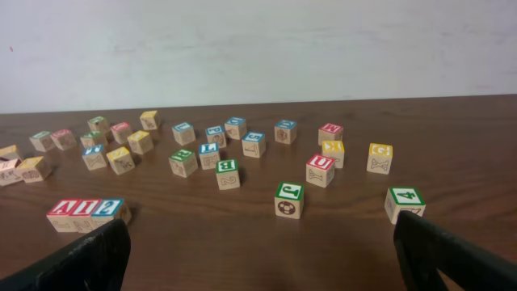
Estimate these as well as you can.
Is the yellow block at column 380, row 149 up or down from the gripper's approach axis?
In the gripper's frame, pointing straight at the yellow block at column 380, row 149 requires the gripper to move down.

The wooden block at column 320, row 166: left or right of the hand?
I'm going with right.

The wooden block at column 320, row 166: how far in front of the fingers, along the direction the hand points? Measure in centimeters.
Looks like 23.4 centimeters.

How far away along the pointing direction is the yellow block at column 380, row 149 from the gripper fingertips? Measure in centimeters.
About 26.2 centimeters along the axis.

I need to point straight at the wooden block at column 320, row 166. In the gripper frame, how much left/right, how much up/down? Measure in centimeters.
The in-plane displacement from the gripper axis to the wooden block at column 320, row 166 amounts to 8.4 centimeters right and 10.2 centimeters down.

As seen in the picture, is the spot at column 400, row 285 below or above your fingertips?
In the picture, the spot at column 400, row 285 is below the fingertips.

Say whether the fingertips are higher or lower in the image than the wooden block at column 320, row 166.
In the image, the fingertips appear lower than the wooden block at column 320, row 166.

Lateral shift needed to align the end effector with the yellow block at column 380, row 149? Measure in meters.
0.174 meters right to line up with the yellow block at column 380, row 149.

